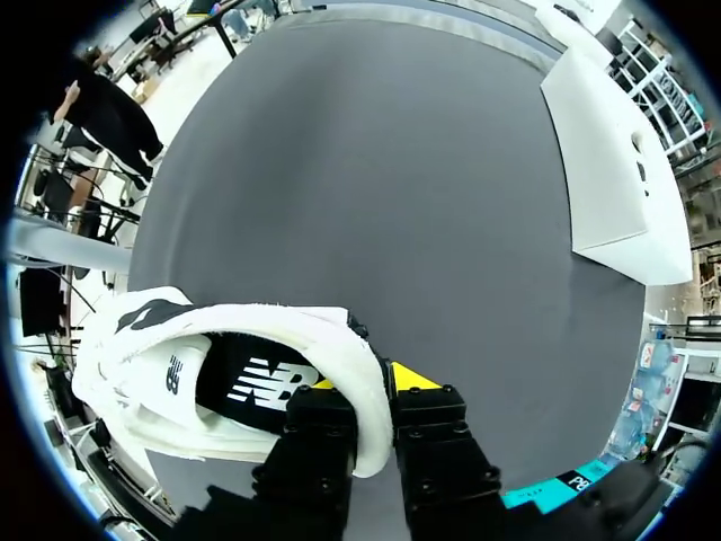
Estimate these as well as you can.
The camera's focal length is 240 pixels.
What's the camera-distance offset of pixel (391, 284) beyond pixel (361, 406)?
16.2cm.
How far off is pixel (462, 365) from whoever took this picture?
23.3cm.
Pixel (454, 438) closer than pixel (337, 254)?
Yes.
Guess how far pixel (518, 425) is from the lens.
22.7cm.
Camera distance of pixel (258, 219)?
24.2cm.
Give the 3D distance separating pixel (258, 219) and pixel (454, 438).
27.1cm.
